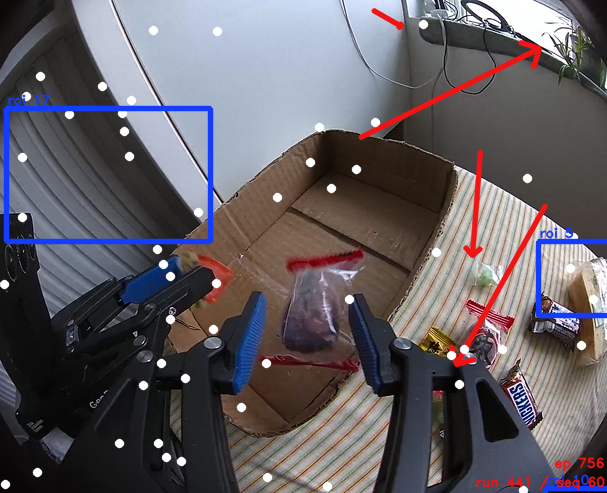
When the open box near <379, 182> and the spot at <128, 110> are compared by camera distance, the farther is the open box near <379, 182>.
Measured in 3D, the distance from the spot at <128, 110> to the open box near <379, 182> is 0.282m.
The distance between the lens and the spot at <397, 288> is 0.183m.
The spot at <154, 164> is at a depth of 0.205m.
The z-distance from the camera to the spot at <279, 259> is 0.231m.
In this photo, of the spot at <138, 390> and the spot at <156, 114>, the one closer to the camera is the spot at <138, 390>.
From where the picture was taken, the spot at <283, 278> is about 0.217m away.
